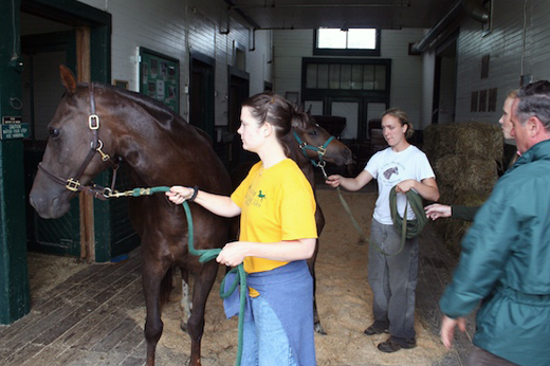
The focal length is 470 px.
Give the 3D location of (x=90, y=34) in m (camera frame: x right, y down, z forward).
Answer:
(-1.69, -1.36, 4.30)

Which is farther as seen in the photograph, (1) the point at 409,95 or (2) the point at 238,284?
(1) the point at 409,95

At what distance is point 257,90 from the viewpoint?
1136 centimetres

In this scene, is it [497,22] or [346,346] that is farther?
[497,22]

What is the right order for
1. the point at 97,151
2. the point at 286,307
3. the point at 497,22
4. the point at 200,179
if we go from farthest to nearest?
the point at 497,22
the point at 200,179
the point at 97,151
the point at 286,307

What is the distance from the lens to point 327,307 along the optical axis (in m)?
3.63

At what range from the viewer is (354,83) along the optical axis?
1503 centimetres

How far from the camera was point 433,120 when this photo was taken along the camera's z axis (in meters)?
12.6

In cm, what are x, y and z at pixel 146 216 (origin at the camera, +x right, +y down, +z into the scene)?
(-67, 17, 246)

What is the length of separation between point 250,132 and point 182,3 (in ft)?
16.7

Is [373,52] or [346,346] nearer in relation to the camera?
[346,346]

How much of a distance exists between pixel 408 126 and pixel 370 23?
317 inches

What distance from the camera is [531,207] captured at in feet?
4.24

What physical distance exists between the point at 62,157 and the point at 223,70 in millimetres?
6538

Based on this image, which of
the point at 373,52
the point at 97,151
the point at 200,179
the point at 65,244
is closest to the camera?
the point at 97,151

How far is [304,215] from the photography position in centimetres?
155

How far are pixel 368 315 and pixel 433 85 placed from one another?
10333mm

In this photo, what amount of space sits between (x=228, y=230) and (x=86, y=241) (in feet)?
7.39

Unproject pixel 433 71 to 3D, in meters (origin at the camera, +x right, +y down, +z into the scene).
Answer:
(4.32, -3.05, 12.56)

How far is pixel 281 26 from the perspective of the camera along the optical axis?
11.0 m

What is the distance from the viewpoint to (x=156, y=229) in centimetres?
235

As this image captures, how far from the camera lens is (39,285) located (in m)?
4.00

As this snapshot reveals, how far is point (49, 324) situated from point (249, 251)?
94.5 inches
